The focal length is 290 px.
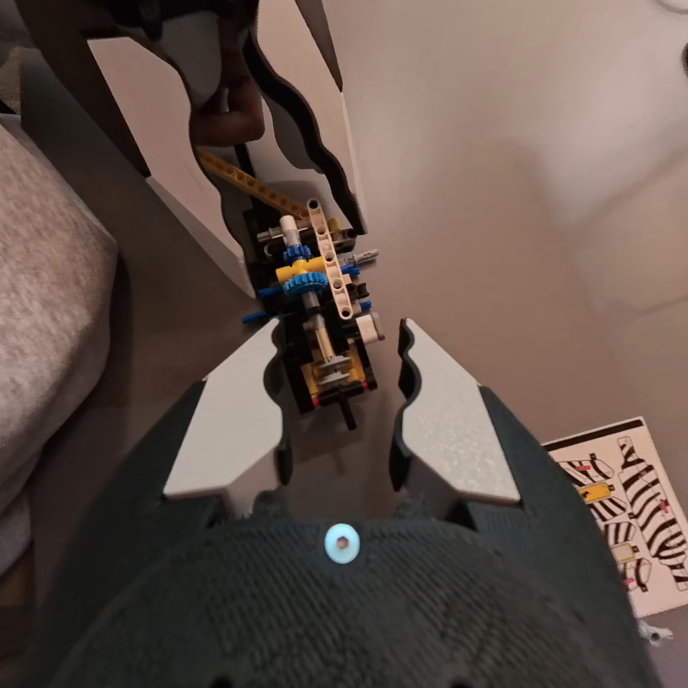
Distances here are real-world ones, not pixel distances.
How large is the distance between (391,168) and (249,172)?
0.333ft

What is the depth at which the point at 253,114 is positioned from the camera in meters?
0.169

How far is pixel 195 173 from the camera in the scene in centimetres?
11.9

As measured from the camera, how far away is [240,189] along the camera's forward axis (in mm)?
186

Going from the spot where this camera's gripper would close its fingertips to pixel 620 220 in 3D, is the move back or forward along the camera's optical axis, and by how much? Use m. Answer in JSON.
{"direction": "forward", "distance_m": 0.057}

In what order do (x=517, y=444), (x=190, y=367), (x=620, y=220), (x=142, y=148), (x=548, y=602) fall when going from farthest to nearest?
(x=620, y=220), (x=190, y=367), (x=142, y=148), (x=517, y=444), (x=548, y=602)

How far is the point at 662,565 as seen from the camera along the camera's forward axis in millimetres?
172

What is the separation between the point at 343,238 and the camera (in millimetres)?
172

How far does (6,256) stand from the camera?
0.127 meters

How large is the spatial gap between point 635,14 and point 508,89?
136 millimetres

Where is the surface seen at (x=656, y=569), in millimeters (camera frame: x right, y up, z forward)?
(186, -134, 172)

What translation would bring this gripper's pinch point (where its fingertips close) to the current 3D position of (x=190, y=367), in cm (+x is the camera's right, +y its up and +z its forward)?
(-9.9, -2.9, 3.4)

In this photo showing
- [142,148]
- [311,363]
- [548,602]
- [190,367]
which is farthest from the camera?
[190,367]

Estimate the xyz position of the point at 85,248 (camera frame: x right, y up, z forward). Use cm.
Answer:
(-14.2, 5.2, 15.8)

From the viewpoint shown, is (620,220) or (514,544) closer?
(514,544)

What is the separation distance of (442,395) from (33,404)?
167mm

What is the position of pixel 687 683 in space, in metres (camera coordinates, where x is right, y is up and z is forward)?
(0.194, -0.192, 0.163)

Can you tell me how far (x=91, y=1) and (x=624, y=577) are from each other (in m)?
0.362

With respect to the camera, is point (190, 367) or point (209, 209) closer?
point (209, 209)

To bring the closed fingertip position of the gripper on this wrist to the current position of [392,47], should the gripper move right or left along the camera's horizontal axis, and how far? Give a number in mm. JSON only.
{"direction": "right", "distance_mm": 38}

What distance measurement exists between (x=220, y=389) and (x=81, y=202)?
0.690 ft

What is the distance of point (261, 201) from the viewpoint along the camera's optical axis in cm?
18.9

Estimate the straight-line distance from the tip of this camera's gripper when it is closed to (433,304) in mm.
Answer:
76

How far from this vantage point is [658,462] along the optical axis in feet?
0.598

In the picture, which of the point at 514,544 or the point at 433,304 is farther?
the point at 433,304

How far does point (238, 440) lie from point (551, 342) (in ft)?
0.680

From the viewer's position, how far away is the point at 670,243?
0.207 metres
